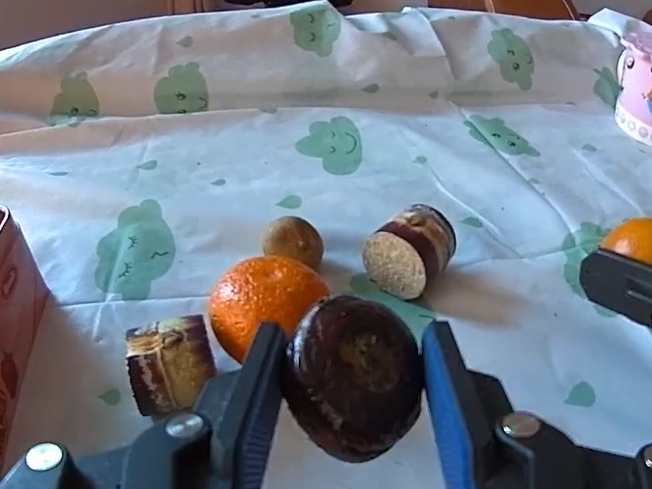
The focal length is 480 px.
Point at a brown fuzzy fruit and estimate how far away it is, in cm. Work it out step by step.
Position in the image: (290, 239)
Edge pixels: (265, 231), (323, 248)
Size in the image = sqrt((323 - 265)**2 + (248 - 231)**2) = 60 px
Real size ~ 2.7 cm
Depth = focal length * real size / size in the image = 480 * 2.7 / 60 = 21.6 cm
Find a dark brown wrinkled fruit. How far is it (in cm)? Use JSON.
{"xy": [351, 383], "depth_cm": 10.3}
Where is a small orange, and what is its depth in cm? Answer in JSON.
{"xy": [646, 239], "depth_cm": 13.8}
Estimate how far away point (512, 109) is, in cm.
38.5
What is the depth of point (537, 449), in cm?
7.0
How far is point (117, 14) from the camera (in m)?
1.683
